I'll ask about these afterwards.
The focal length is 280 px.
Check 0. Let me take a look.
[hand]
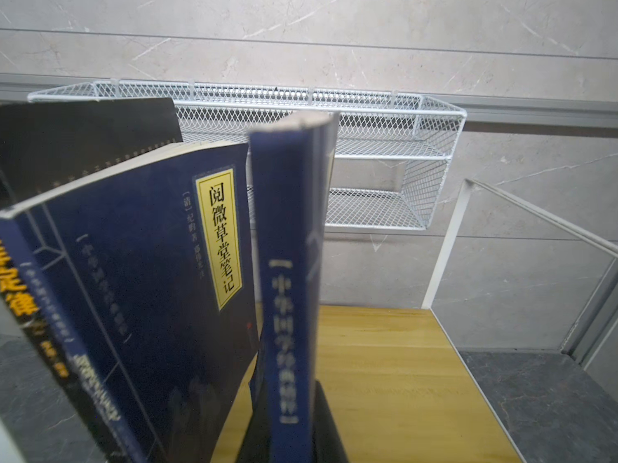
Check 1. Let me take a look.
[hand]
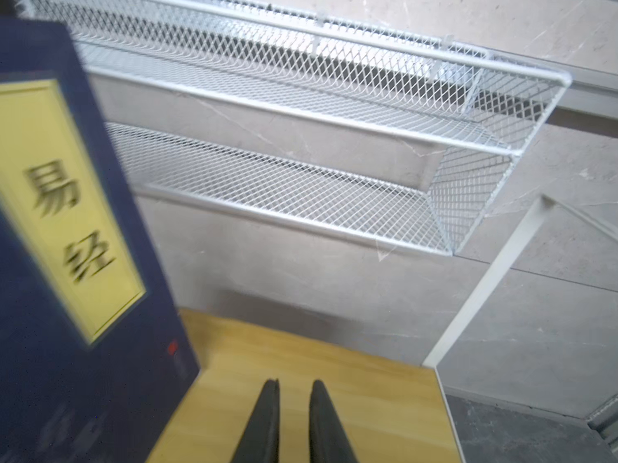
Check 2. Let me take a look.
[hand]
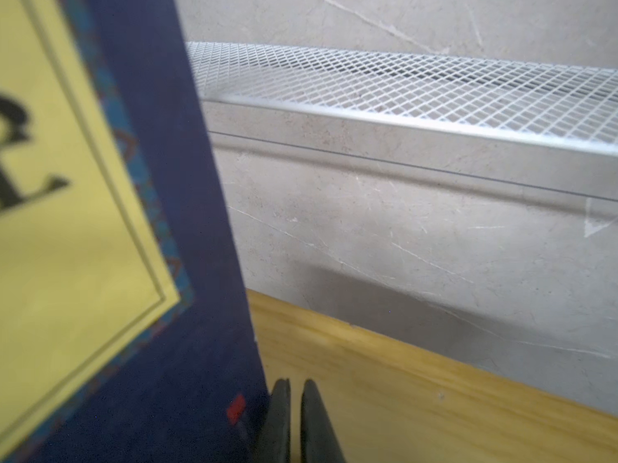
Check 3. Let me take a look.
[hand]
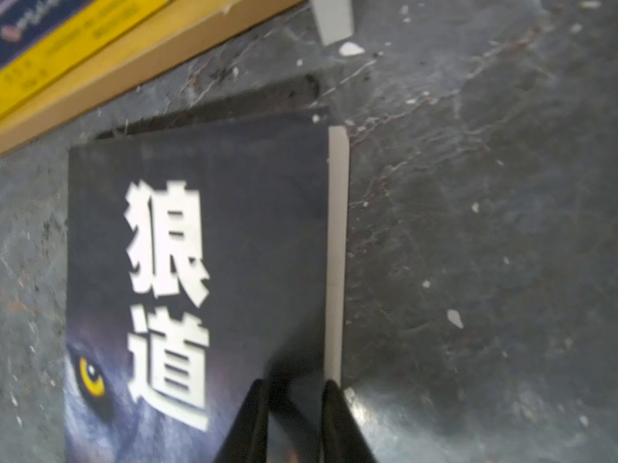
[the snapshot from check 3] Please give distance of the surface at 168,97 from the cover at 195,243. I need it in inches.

2.9 inches

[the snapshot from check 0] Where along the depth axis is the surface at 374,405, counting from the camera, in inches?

9.1 inches

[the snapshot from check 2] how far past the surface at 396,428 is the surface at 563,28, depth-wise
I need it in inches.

2.9 inches

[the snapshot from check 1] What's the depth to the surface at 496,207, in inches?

13.4 inches

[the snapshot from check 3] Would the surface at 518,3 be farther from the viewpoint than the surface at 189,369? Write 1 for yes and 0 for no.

0

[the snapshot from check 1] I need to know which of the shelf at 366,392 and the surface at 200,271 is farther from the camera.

The surface at 200,271

